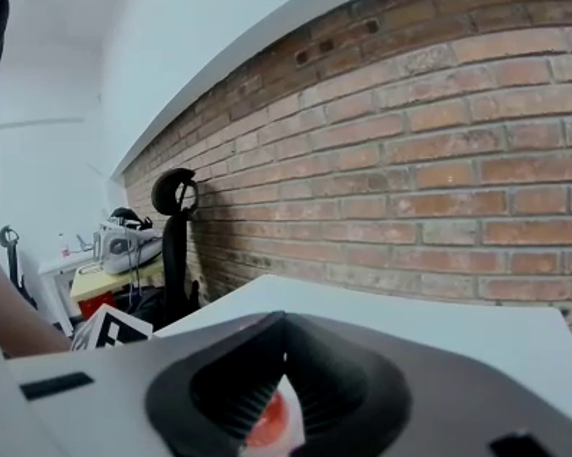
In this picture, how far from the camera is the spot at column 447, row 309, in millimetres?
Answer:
Depth: 367mm.
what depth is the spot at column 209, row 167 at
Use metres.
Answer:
0.810m from the camera.
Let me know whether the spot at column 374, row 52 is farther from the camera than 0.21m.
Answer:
Yep.
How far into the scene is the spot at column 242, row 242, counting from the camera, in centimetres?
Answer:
Close to 78.2cm.
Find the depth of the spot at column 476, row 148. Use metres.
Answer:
Approximately 0.290m.
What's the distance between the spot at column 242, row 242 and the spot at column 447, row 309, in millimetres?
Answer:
approx 647mm
